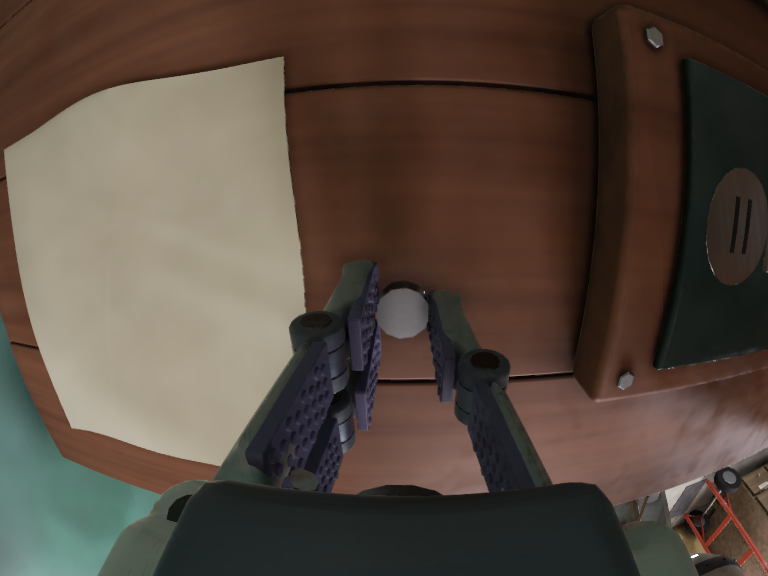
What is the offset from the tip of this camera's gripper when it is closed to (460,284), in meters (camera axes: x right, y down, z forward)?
(0.027, -0.018, 0.025)

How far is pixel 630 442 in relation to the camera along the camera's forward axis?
18.5cm

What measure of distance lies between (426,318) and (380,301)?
0.065 feet

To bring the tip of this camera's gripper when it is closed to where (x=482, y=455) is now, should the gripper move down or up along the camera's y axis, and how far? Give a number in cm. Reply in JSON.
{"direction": "down", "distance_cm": 2.6}

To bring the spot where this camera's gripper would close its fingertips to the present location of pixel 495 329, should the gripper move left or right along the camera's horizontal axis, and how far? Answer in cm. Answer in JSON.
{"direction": "right", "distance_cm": 4.6}

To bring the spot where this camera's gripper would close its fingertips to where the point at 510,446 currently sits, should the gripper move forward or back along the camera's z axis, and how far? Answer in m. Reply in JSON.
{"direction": "back", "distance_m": 0.064}

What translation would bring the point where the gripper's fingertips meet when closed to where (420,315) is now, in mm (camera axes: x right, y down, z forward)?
(7, -5, 10)

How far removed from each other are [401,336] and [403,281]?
0.023m

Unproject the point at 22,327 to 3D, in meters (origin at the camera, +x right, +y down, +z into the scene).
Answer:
(-0.305, 0.033, 0.187)

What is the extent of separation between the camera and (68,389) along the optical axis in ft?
0.654

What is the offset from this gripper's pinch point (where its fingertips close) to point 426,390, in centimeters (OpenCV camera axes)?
(1.4, 3.6, 4.4)

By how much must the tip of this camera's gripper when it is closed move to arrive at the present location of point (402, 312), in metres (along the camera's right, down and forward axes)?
(0.000, -0.007, 0.010)

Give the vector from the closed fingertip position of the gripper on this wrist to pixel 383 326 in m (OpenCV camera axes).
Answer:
(-0.007, -0.001, 0.012)

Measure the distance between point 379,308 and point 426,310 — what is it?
1.9cm

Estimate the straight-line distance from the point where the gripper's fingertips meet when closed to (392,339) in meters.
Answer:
0.037

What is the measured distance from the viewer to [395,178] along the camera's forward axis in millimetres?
144

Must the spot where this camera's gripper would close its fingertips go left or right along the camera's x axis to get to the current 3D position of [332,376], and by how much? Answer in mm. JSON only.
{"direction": "left", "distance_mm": 21}

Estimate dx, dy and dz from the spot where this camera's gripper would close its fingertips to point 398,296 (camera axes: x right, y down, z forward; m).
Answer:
(-0.002, -0.013, 0.008)

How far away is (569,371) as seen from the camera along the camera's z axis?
0.169m

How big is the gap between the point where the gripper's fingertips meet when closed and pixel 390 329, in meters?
0.013
